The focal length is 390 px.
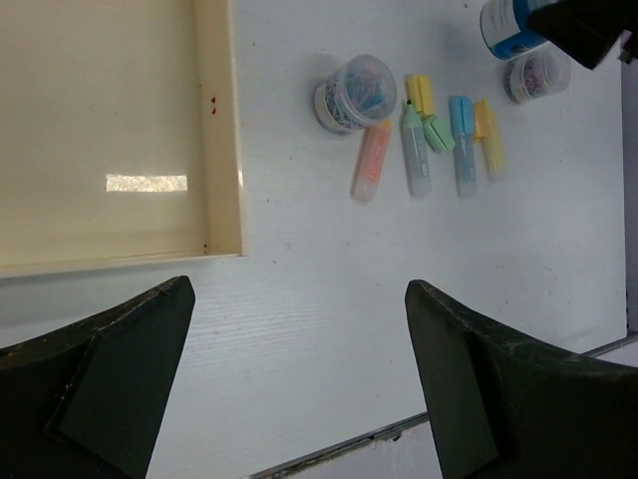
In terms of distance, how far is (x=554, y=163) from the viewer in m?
0.567

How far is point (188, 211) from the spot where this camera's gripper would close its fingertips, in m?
0.198

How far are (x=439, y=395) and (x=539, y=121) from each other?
22.22 inches

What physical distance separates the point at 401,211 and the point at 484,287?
6.60 inches

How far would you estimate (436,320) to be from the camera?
113 millimetres

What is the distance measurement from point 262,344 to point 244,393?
1.76 inches

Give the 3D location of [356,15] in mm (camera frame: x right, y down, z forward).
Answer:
(46, -232, 395)

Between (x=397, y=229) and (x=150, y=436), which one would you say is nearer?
(x=150, y=436)

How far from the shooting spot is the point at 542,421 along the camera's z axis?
0.197 feet

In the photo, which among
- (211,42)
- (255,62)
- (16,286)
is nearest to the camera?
(16,286)

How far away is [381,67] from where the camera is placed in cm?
34.6

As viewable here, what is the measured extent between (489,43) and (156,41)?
1.074 ft

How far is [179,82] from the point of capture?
31.3 cm

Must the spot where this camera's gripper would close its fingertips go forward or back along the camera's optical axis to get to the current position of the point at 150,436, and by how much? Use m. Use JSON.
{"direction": "back", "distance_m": 0.034}

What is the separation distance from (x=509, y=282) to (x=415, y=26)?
0.342 meters

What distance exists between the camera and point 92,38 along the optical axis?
282 mm

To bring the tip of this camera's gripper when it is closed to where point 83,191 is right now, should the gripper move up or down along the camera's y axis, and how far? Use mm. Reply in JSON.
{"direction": "up", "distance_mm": 55}

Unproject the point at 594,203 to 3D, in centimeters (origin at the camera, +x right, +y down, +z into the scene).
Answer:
(45.5, -6.5, 62.3)

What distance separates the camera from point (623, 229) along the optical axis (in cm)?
67.0

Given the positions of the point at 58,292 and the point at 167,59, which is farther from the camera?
the point at 167,59

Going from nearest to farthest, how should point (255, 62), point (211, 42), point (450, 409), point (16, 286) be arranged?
1. point (450, 409)
2. point (16, 286)
3. point (211, 42)
4. point (255, 62)

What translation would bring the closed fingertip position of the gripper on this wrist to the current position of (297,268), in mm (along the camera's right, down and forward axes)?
(-8, 7, 218)

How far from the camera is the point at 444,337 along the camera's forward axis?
4.19 inches

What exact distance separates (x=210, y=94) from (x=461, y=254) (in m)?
0.338

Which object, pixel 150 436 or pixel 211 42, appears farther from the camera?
pixel 211 42

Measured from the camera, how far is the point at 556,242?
0.572m

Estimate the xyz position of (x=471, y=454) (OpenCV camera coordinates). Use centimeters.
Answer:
(3.6, 4.8, 8.9)
